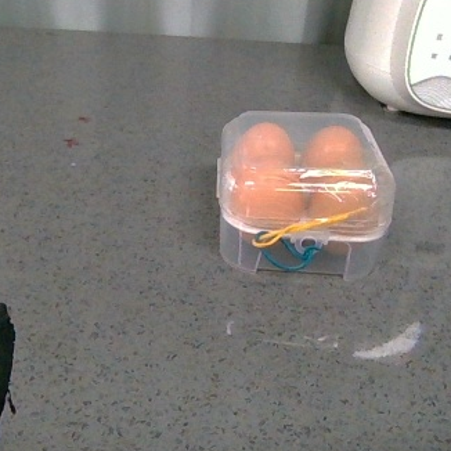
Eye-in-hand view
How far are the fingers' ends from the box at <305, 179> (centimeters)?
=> approx. 21.2 cm
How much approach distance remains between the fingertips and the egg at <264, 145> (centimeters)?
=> approx. 23.5 cm
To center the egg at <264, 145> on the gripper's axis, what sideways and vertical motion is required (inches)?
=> right: 1.5 in and down: 2.6 in
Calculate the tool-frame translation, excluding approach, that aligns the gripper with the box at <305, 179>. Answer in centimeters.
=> right: 5.5 cm and down: 6.8 cm
